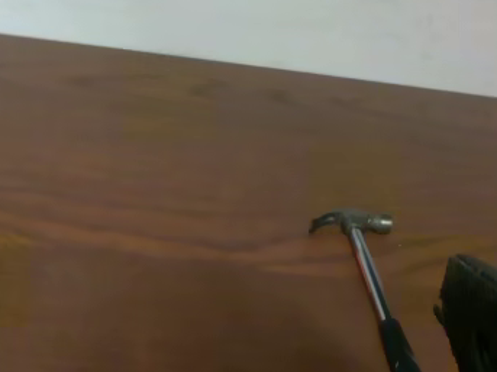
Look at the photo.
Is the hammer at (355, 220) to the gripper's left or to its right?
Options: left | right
right
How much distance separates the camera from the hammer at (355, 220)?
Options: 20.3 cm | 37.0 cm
37.0 cm
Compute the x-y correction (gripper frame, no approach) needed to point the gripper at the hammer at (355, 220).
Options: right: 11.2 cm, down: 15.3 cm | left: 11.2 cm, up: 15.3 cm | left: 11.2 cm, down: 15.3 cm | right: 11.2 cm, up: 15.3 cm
right: 11.2 cm, down: 15.3 cm
